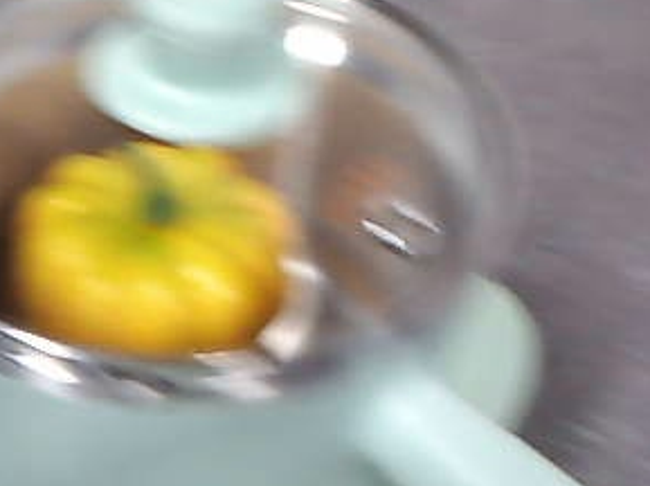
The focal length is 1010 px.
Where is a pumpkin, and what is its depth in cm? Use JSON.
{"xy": [149, 250], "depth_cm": 27.8}
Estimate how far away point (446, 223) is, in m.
0.234
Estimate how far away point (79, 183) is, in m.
0.293
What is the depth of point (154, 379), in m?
0.205
